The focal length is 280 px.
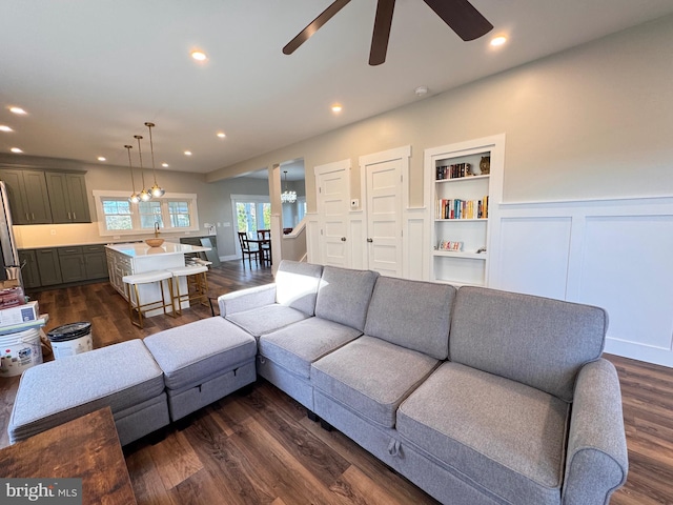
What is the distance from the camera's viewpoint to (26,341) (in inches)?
96.7

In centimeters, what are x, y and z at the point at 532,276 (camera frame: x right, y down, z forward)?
(207, 25, 291)

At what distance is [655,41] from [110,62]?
4591 mm

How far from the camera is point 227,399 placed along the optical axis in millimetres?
2115

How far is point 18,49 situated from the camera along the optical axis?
2.22 meters

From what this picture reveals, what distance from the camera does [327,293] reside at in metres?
2.38

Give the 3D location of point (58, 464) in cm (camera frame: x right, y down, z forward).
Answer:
(-105, 80, 104)

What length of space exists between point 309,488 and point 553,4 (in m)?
3.45

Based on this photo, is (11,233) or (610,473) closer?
(610,473)

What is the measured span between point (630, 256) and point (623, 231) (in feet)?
0.72

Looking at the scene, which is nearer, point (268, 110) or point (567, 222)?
point (567, 222)

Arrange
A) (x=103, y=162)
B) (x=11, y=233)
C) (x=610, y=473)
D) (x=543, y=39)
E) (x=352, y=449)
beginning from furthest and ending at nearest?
(x=103, y=162) → (x=11, y=233) → (x=543, y=39) → (x=352, y=449) → (x=610, y=473)

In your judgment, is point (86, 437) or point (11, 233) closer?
point (86, 437)

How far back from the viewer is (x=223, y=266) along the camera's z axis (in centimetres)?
777

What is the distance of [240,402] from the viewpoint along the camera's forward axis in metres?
2.07

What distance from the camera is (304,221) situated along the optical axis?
17.9ft

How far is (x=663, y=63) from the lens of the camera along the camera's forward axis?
86.1 inches

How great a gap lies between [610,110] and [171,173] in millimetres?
8670

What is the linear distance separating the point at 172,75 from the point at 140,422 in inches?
118

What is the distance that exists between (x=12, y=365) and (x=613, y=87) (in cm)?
583

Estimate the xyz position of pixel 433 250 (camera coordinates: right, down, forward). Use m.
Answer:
(1.27, -0.02, 3.59)

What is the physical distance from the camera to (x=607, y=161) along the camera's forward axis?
2469mm

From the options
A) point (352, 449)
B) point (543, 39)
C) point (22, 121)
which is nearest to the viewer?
point (352, 449)
